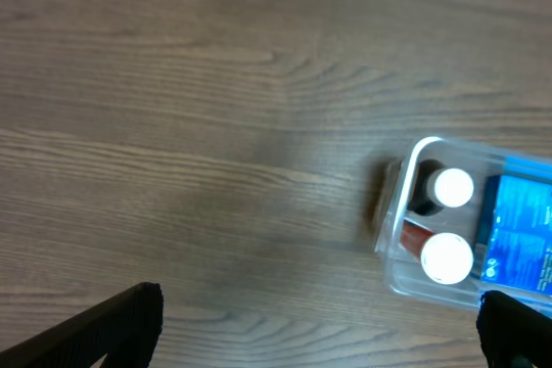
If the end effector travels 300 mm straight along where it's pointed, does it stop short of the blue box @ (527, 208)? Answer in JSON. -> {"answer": false}
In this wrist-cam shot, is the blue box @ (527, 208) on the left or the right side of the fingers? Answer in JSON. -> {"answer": "right"}
